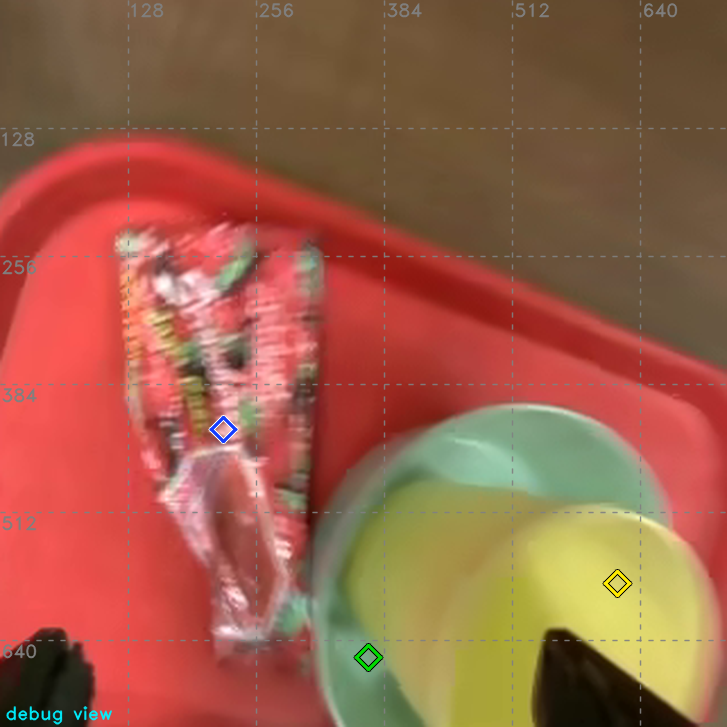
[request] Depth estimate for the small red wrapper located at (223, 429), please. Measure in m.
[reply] 0.219
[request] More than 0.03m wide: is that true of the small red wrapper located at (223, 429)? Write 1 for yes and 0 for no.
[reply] 1
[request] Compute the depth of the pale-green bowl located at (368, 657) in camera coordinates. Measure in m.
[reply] 0.213
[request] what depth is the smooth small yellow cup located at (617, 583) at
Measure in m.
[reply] 0.181
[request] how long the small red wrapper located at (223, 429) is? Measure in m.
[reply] 0.131
